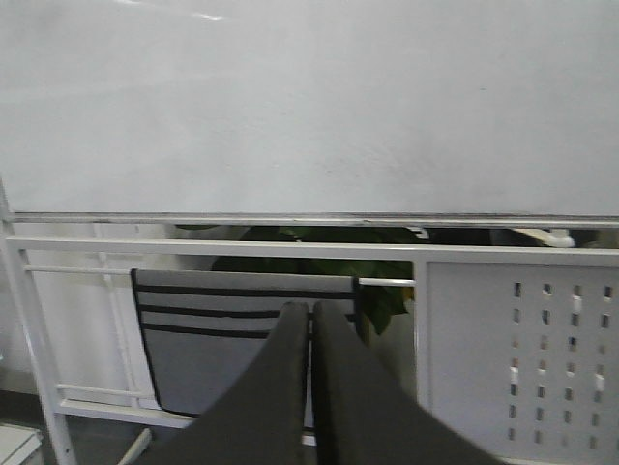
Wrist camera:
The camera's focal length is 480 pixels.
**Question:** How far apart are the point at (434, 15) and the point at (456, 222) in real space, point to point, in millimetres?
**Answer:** I get 277 millimetres.

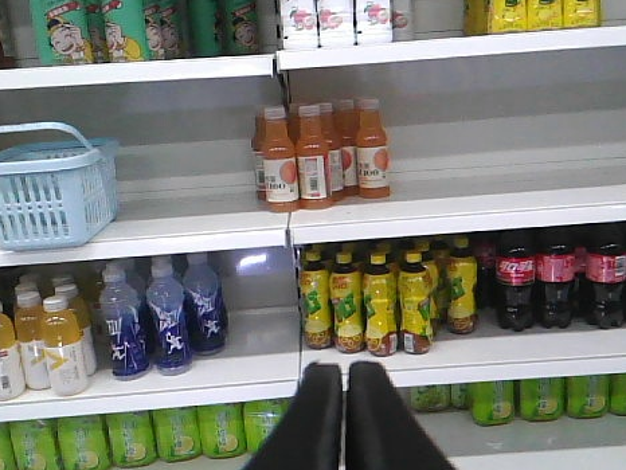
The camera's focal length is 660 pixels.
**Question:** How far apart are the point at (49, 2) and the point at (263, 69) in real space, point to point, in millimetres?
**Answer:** I get 354 millimetres.

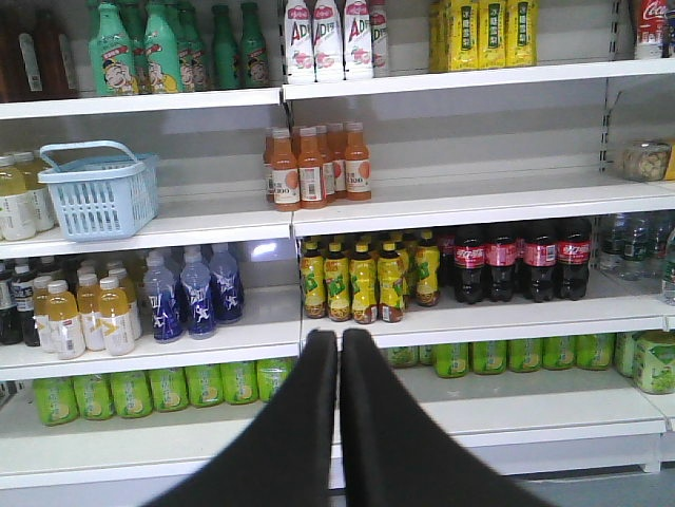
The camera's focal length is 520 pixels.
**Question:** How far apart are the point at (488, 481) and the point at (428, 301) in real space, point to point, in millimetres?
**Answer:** I get 1160 millimetres.

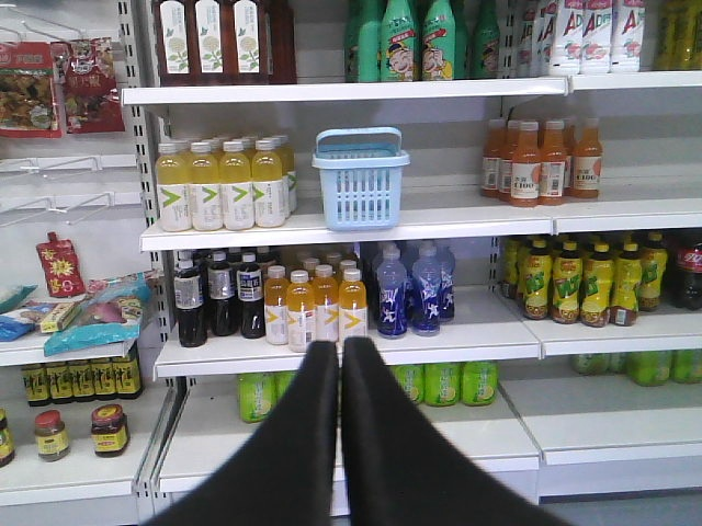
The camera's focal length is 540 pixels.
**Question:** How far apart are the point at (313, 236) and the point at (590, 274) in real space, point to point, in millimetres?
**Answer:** I get 675 millimetres.

